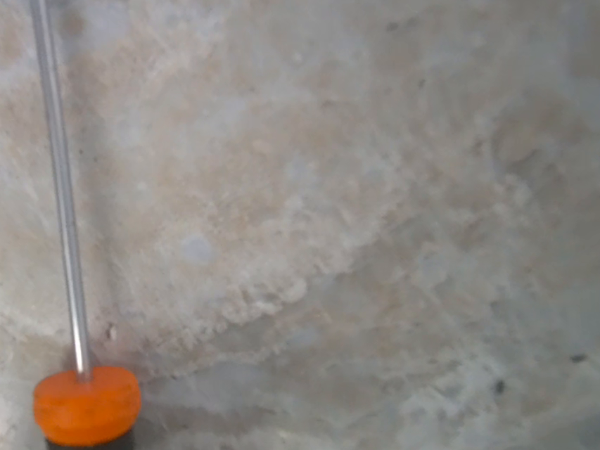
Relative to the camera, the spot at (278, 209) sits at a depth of 0.091 m.
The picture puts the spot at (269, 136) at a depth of 0.090 m.
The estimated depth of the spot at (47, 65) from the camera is 0.076 m.
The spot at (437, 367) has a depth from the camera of 0.100 m.
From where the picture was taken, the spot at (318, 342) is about 0.094 m away.
